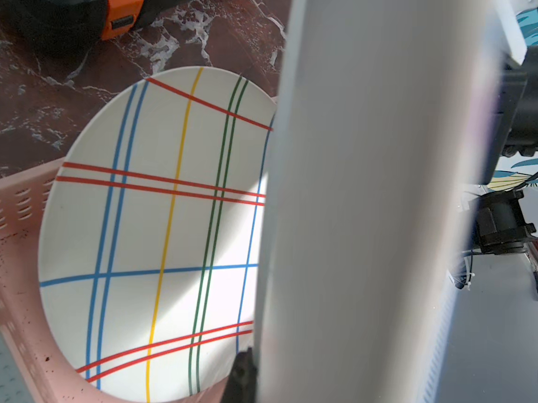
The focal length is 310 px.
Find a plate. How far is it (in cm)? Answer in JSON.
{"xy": [152, 222], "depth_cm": 23.1}
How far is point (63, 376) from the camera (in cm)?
22.4
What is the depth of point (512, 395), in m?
0.574
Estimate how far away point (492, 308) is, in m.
0.625
